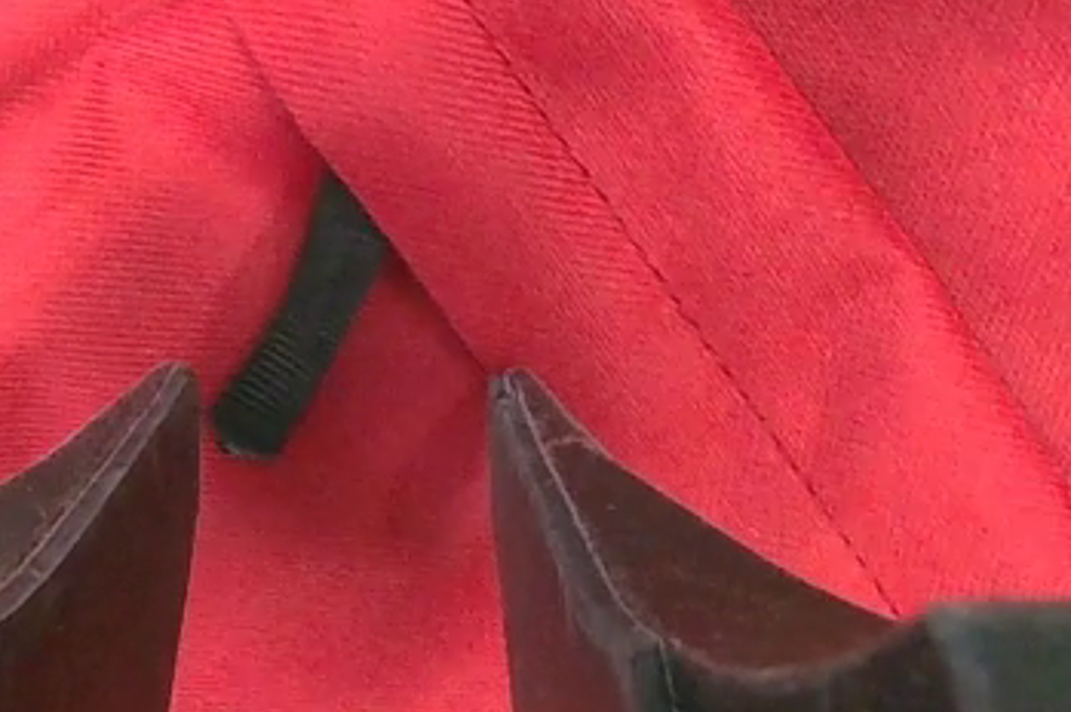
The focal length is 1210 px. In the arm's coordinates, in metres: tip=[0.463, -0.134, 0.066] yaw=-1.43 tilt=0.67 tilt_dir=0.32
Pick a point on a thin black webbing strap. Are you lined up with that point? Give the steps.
Thin black webbing strap: pixel (336, 271)
Where the gripper would land, going straight down: (370, 348)
Error right in the picture ≈ -0.003 m
Error up in the picture ≈ 0.014 m
Picture right, in the arm's axes = (cos(yaw), sin(yaw)) = (cos(-1.43), sin(-1.43)) = (0.140, -0.990)
Picture up, in the arm's axes = (-sin(yaw), cos(yaw)) = (0.990, 0.140)
Move = error right · picture right + error up · picture up = -0.003 · (0.140, -0.990) + 0.014 · (0.990, 0.140) = (0.013, 0.005) m
Target = tip + move = (0.463, -0.134) + (0.013, 0.005) = (0.476, -0.129) m
Length of the move = √(0.013² + 0.005²) = 0.014 m
Lined up (within 0.02 m)? 0.014 < 0.02, so yes
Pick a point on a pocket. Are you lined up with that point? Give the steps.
Pocket: pixel (492, 35)
Where the gripper would land, going straight down: (370, 348)
Error right in the picture ≈ 0.018 m
Error up in the picture ≈ 0.044 m
Picture right, in the arm's axes = (cos(yaw), sin(yaw)) = (cos(-1.43), sin(-1.43)) = (0.140, -0.990)
Picture up, in the arm's axes = (-sin(yaw), cos(yaw)) = (0.990, 0.140)
Move = error right · picture right + error up · picture up = 0.018 · (0.140, -0.990) + 0.044 · (0.990, 0.140) = (0.046, -0.012) m
Target = tip + move = (0.463, -0.134) + (0.046, -0.012) = (0.509, -0.146) m
Length of the move = √(0.046² + (-0.012)²) = 0.048 m
Lined up (within 0.02 m)? 0.048 ≥ 0.02, so no
